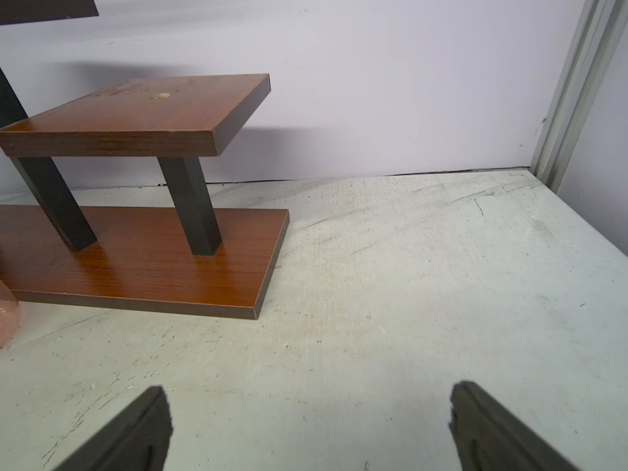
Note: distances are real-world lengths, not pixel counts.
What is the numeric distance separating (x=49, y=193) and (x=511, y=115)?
589mm

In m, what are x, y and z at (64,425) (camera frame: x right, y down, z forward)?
(-0.177, 0.125, 0.207)

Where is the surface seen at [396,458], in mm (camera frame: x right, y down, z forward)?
(50, 127, 183)

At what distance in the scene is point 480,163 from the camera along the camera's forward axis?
1.552 feet

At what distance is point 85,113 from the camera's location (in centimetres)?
22.3

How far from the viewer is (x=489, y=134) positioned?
0.449 m

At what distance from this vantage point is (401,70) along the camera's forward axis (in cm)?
40.5

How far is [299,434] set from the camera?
0.642 feet

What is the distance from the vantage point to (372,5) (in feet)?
1.202

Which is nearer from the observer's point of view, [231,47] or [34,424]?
[34,424]

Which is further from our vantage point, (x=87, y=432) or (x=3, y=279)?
(x=3, y=279)

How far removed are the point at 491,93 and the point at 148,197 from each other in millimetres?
537

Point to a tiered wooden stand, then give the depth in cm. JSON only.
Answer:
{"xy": [128, 247], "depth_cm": 34.9}

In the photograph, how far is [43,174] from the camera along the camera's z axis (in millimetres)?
295

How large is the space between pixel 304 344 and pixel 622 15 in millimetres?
498

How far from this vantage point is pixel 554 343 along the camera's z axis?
238mm

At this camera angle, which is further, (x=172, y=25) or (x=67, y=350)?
(x=172, y=25)

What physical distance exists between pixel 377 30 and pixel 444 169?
8.65 inches
